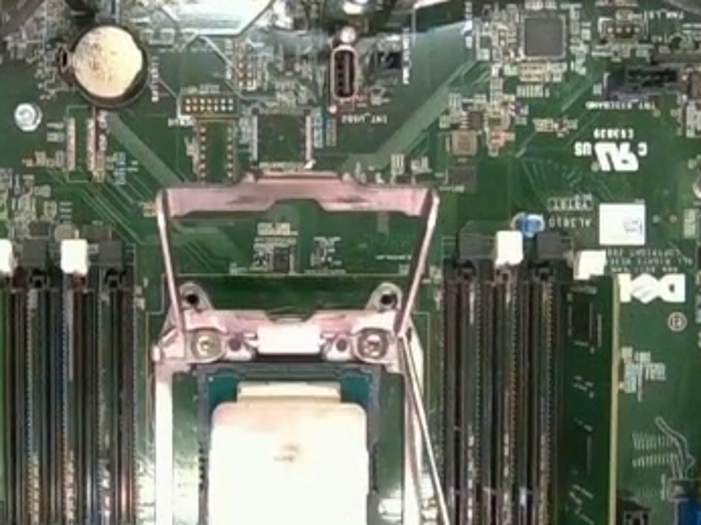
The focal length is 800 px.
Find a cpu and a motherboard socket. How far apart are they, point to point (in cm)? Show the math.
Cpu: at (290, 469), depth ≈ 22.2 cm
Motherboard socket: at (191, 479), depth ≈ 22.9 cm
Gap in the image plane ≈ 2.8 cm
Depth gap = 22.9 − 22.2 = 0.7 cm
Distance = √(gap in the image plane² + depth gap²) = √(2.8² + 0.7²) = 2.9 cm
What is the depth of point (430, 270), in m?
0.229
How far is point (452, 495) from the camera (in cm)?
22.9
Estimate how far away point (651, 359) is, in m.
0.228
